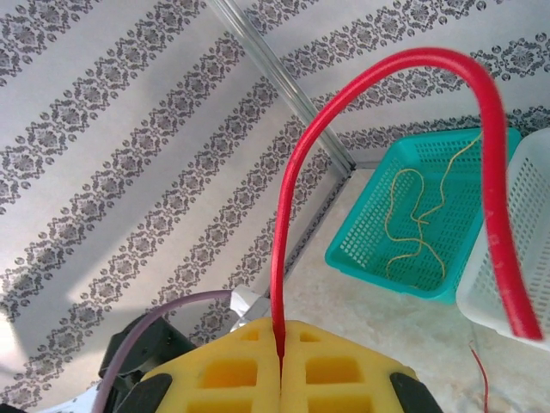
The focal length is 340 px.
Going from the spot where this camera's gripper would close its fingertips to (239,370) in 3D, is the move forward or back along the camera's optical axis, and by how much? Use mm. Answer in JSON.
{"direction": "back", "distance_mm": 22}

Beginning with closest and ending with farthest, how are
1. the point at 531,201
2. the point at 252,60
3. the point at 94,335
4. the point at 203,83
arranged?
the point at 531,201 < the point at 94,335 < the point at 203,83 < the point at 252,60

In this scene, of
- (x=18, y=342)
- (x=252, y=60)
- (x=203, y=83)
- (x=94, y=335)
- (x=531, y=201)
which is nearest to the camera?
(x=531, y=201)

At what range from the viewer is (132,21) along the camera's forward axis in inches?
27.06

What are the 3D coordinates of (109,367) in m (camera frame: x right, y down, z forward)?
(-0.135, 0.129, 0.274)

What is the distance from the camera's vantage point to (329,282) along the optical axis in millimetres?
785

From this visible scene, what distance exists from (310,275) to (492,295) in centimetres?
42.3

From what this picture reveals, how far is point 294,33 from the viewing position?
75.7 cm

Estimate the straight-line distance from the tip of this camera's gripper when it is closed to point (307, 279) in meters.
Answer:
0.761

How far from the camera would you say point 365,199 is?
2.394ft

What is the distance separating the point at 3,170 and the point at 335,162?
80.4 centimetres

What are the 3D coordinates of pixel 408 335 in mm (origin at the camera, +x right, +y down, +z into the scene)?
(233, 218, 586)

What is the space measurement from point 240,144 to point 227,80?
15.5 cm

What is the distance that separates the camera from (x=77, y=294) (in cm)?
68.4

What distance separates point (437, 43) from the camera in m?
0.592

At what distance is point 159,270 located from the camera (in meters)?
0.774

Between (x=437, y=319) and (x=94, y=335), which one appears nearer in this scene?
(x=437, y=319)

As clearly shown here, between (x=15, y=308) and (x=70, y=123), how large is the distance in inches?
14.32

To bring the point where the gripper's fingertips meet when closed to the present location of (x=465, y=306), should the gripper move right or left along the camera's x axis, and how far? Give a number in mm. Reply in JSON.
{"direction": "right", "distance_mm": 255}

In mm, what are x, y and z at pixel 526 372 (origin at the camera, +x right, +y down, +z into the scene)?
(339, 218, 452)

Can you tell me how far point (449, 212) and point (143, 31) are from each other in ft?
2.409

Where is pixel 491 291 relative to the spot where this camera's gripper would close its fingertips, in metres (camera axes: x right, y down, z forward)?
(0.313, 0.082, 0.393)

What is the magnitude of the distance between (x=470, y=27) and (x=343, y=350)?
643mm

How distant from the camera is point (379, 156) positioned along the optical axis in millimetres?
953

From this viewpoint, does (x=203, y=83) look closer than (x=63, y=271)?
No

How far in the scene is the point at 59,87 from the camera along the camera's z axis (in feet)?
2.067

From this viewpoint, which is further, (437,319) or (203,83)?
(203,83)
